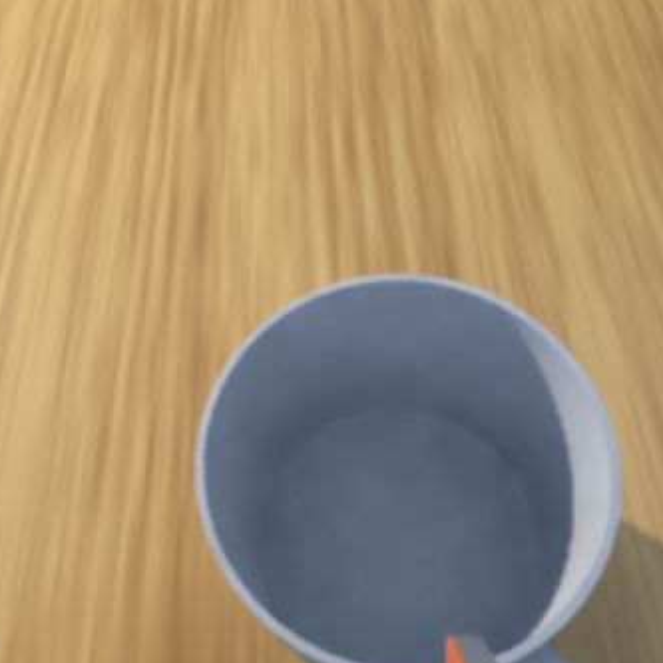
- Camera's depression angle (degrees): 61 degrees
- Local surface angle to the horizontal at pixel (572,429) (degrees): 89 degrees
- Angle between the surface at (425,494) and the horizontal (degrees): 0 degrees
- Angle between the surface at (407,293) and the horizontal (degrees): 89 degrees
